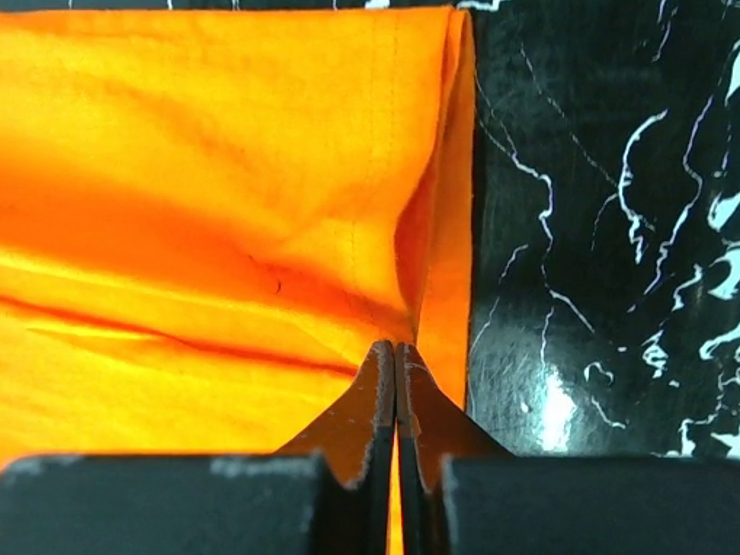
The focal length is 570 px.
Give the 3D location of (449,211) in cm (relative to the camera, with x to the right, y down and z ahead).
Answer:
(2.4, -1.9, 16.7)

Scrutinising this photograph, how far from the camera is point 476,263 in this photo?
0.173 meters

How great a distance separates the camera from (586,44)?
0.481 ft

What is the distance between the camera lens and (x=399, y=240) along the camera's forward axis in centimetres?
16.8

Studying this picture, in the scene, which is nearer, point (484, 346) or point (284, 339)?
point (484, 346)

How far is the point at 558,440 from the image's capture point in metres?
0.177

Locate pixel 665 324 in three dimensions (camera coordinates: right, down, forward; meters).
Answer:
(0.084, 0.013, 0.157)

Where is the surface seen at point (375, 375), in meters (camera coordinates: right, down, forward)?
(0.001, 0.021, 0.119)

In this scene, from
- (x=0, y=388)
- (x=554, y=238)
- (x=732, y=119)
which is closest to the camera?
(x=732, y=119)

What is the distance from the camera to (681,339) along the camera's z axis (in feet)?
0.512

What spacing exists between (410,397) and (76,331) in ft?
0.584

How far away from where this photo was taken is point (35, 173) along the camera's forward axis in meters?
0.214

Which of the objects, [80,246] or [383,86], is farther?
[80,246]

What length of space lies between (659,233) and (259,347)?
0.136 m

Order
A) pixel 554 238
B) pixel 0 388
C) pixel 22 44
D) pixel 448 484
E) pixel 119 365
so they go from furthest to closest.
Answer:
pixel 0 388
pixel 119 365
pixel 22 44
pixel 554 238
pixel 448 484

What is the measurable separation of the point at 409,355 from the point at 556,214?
0.204 ft

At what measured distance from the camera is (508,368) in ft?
0.582

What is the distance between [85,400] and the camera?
24.2cm

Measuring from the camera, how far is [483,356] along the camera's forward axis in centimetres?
17.9

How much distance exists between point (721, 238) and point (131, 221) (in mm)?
188

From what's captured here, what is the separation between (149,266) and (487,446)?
157 millimetres

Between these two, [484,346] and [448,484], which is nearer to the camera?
[448,484]
